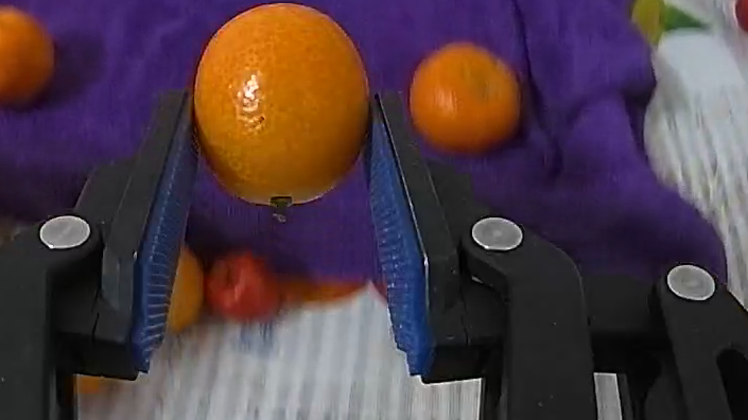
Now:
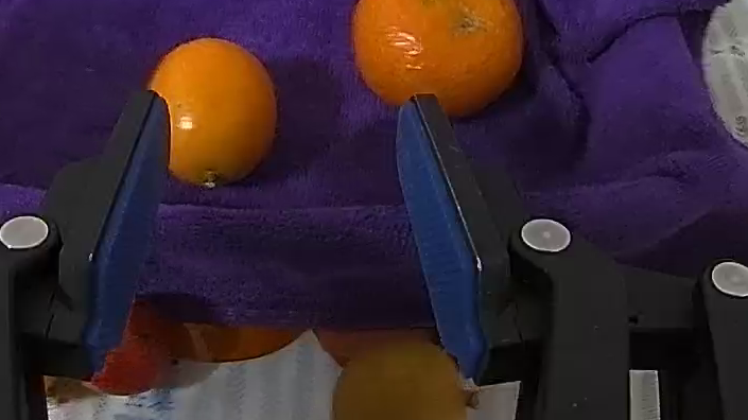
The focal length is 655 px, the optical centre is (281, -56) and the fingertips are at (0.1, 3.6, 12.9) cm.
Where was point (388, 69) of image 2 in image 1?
[432, 121]
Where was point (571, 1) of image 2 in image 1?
[555, 82]
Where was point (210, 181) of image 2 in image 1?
[280, 204]
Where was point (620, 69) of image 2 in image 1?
[582, 129]
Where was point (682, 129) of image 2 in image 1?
[621, 173]
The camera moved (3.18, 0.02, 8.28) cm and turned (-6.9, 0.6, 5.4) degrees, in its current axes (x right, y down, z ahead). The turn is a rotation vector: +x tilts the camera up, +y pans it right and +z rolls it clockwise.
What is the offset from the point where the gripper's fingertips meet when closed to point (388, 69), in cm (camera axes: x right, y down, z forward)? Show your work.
Match in image 1: (432, 121)
Lens distortion: too large to triangulate
Depth by eye ≈ 15.0 cm
Right of the camera = (x - centre x) × depth / focal length = (388 - 281) × 15.0 / 655 = 2.5 cm
Down from the camera = (y - centre y) × depth / focal length = (69 - (-56)) × 15.0 / 655 = 2.9 cm
From the fingertips = (right, down, depth) - fingertips = (2.5, 2.9, 15.0) - (0.1, 3.6, 12.9) = (2.4, -0.7, 2.1) cm
Between the fingers? no
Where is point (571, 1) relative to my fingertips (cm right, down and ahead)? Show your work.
Match in image 1: (555, 82)
Lens distortion: too large to triangulate
Depth by eye ≈ 16.0 cm
Right of the camera ≈ 7.6 cm
Down from the camera ≈ 1.5 cm
From the fingertips = (right, down, depth) - fingertips = (7.6, 1.5, 16.0) - (0.1, 3.6, 12.9) = (7.5, -2.1, 3.1) cm
Between the fingers? no
